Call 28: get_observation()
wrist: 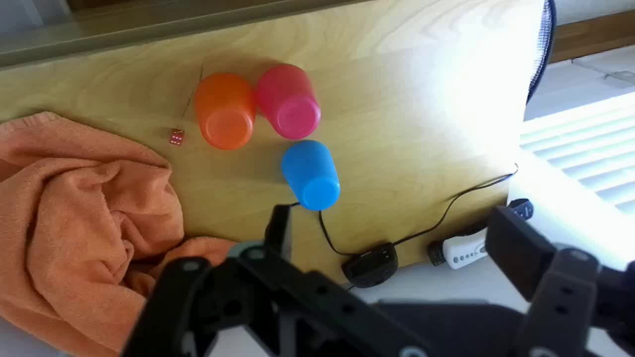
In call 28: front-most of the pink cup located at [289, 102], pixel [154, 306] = pixel [154, 306]
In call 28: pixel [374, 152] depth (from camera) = 56 centimeters
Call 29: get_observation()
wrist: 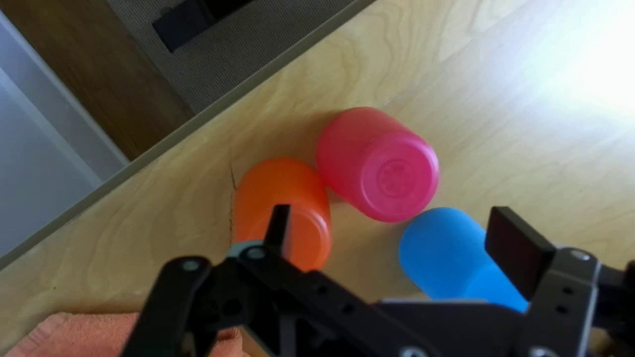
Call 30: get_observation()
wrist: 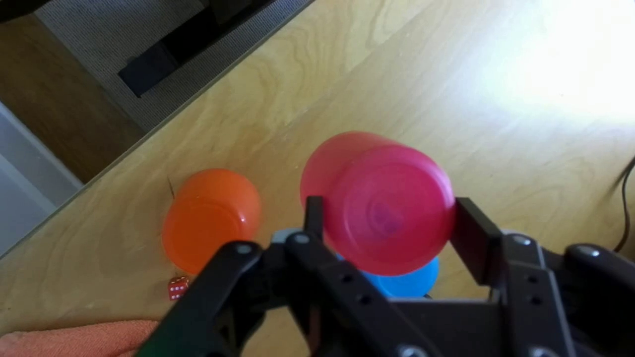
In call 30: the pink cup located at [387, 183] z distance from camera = 15 centimeters
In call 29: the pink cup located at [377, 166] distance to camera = 21 centimeters
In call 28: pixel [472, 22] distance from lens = 48 centimeters
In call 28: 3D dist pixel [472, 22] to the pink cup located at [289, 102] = 28 centimeters
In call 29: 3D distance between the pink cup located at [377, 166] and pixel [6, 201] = 73 centimeters
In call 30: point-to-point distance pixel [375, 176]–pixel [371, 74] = 20 centimeters
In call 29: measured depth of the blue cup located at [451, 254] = 26 centimeters
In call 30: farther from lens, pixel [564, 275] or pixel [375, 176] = pixel [375, 176]
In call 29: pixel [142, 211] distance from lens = 28 centimeters
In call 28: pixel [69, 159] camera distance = 43 centimeters
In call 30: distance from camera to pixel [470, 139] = 36 centimeters
